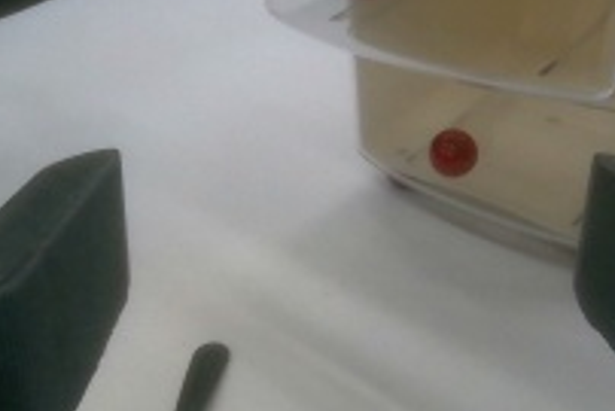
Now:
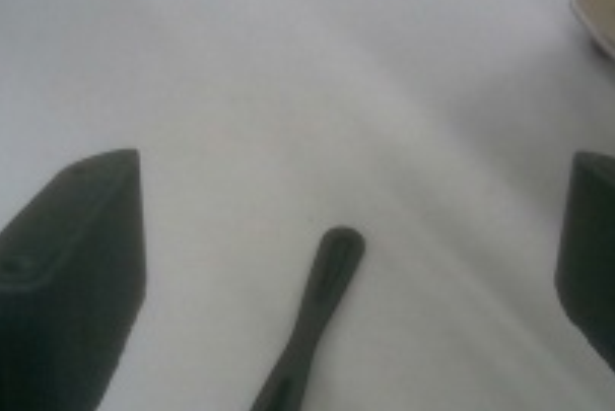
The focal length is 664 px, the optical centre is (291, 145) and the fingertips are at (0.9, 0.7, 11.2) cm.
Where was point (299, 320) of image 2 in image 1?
out of view
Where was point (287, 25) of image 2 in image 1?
[156, 212]
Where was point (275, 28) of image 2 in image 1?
[146, 215]
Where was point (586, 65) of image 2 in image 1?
[390, 196]
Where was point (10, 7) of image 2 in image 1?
out of view
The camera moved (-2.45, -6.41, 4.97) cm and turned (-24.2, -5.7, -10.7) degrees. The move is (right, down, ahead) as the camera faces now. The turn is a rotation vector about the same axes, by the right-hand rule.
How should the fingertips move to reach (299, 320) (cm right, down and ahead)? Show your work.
Match in image 1: out of view, so can't triangulate
Depth ≈ 19.2 cm
Right of the camera = (x - centre x) × depth / focal length = (299 - 291) × 19.2 / 664 = 0.2 cm
Down from the camera = (y - centre y) × depth / focal length = (320 - 145) × 19.2 / 664 = 5.1 cm
From the fingertips = (right, down, depth) - fingertips = (0.2, 5.1, 19.2) - (0.9, 0.7, 11.2) = (-0.7, 4.4, 8.0) cm
Is that point where the fingertips would close? no
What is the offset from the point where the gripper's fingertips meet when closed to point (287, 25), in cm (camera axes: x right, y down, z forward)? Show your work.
Match in image 1: (156, 212)
Lens distortion: small
With the camera's turn undone = (156, 212) rotated by (24.2, 5.7, 10.7) degrees = (235, -96)
Shift in y = -96 - 25 = -121 px
Pixels from centre = -96 - 145 = -241 px
Depth = (focal length × move down - pixels from centre × move ahead) / shift = (664 × (-6.41) - (-241) × 4.97) / (-121) = (-4256.24 - (-1197.77)) / (-121) = -3058.47 / (-121) = 25.3 cm
Right of the camera = (x - centre x) × depth / focal length = (287 - 291) × 25.3 / 664 = -0.2 cm
Down from the camera = (y - centre y) × depth / focal length = (25 - 145) × 25.3 / 664 = -4.6 cm
From the fingertips = (right, down, depth) - fingertips = (-0.2, -4.6, 25.3) - (0.9, 0.7, 11.2) = (-1.1, -5.3, 14.1) cm
Is that point where the fingertips would close? no
